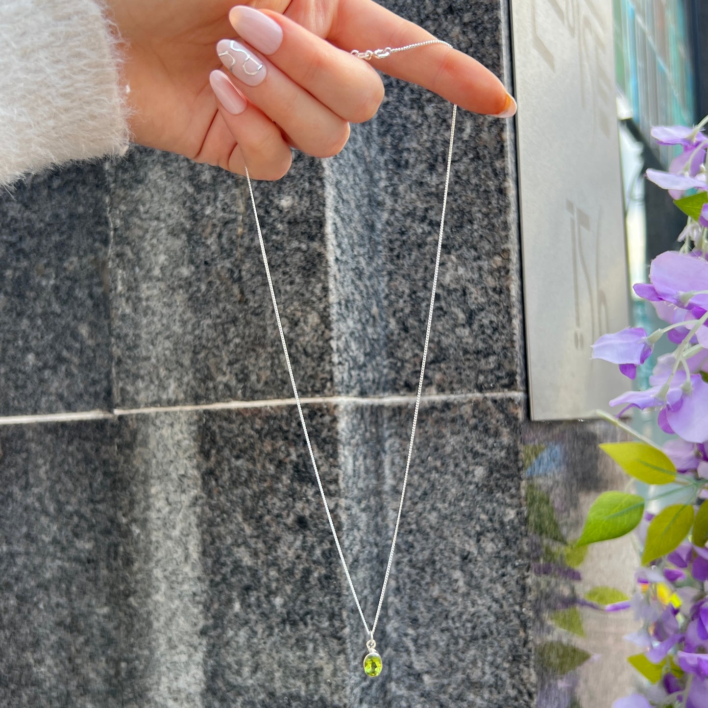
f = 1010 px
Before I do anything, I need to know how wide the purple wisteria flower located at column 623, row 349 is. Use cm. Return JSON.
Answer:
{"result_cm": 2.7}
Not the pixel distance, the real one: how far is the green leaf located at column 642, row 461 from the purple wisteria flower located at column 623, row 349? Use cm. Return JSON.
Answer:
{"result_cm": 5.8}
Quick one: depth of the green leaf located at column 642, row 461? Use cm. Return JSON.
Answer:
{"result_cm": 48.8}
